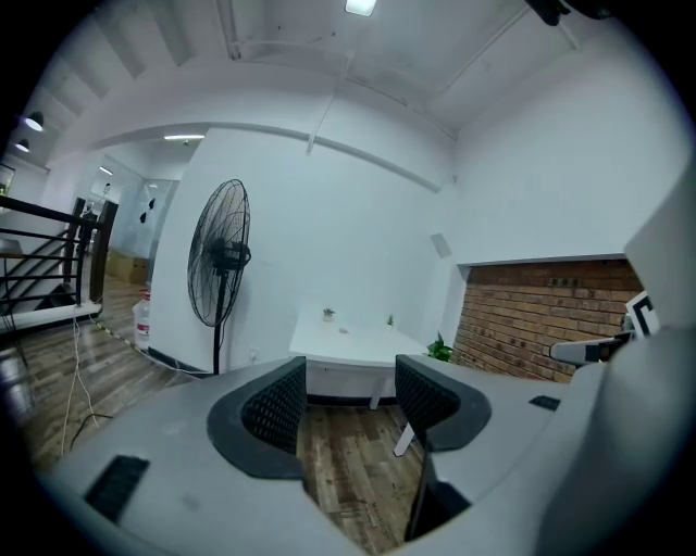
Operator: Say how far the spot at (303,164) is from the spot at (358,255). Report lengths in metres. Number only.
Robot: 0.84
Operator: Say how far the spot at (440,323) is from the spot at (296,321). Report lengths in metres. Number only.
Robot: 1.13
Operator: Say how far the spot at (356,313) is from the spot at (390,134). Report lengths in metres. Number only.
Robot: 1.64
